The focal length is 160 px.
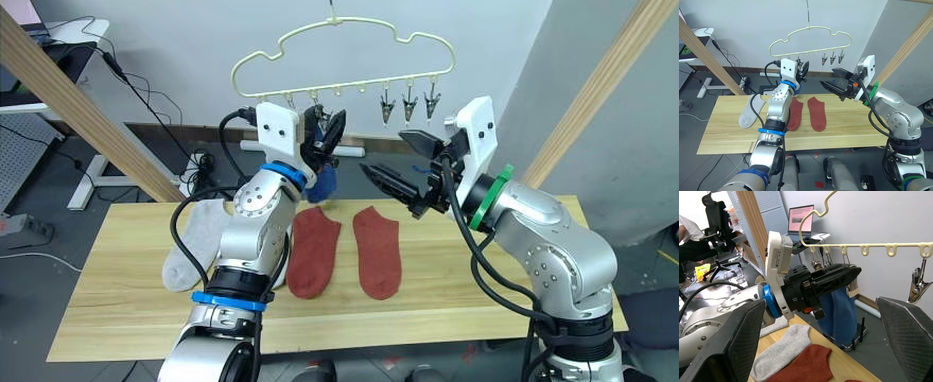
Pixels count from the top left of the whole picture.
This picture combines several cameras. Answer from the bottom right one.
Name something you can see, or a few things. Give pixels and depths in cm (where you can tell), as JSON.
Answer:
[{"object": "laptop", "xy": [801, 218]}, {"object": "seated person", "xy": [687, 240]}, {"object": "blue sock", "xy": [838, 312], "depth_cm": 25.6}]

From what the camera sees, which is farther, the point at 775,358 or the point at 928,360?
the point at 775,358

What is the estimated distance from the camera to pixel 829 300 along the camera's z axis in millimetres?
249

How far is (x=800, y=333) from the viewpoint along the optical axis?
43.1cm

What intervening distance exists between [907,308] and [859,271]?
0.455ft

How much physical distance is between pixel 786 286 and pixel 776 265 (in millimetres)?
30

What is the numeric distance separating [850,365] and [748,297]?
25.5 centimetres

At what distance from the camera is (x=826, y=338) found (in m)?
0.405

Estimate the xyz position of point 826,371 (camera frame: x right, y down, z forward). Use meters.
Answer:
(0.042, 0.173, 0.329)

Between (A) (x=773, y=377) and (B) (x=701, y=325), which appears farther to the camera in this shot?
(A) (x=773, y=377)

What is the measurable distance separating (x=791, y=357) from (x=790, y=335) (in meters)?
0.074

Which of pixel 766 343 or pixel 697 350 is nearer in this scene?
pixel 697 350

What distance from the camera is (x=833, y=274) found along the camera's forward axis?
0.208 meters

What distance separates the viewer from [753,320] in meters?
0.085

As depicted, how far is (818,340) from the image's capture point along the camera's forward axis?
405 millimetres

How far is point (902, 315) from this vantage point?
7.8 cm

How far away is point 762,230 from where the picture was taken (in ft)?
1.458

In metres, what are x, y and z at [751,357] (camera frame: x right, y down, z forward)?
(-0.028, 0.036, 0.082)
